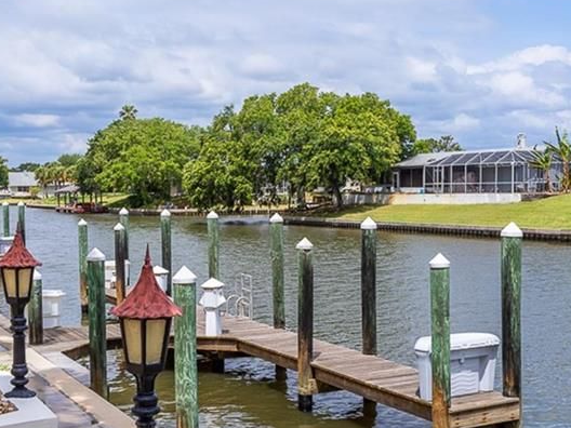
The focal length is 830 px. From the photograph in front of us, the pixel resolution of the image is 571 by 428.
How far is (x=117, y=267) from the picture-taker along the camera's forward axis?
19275 mm

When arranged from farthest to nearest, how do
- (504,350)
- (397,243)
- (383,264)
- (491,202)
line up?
(491,202) → (397,243) → (383,264) → (504,350)

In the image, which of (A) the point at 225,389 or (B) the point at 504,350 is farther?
(A) the point at 225,389

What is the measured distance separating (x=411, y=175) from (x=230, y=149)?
55.3 feet

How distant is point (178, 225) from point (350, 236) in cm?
2124

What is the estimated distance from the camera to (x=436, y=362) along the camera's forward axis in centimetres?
1045

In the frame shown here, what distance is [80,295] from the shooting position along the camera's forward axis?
2443 centimetres

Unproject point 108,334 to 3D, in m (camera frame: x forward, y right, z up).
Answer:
(16.70, -3.57, -2.43)

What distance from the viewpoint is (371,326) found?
47.0 feet

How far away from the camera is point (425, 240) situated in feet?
162

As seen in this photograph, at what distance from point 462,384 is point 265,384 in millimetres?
5174

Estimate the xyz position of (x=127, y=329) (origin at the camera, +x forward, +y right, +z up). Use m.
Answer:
(5.92, -1.13, -0.82)

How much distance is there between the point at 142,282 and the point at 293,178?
2495 inches

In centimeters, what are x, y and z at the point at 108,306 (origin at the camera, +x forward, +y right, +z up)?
(2154, -459, -241)

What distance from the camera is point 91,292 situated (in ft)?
46.7

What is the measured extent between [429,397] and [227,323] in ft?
22.3

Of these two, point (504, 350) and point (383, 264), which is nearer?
point (504, 350)

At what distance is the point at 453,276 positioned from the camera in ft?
103

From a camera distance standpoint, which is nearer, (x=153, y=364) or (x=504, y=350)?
(x=153, y=364)

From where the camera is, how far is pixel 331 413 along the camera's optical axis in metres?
13.5

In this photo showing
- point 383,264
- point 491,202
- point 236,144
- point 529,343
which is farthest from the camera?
point 236,144

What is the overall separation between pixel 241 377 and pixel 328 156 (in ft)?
166

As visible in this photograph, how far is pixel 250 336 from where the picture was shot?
611 inches
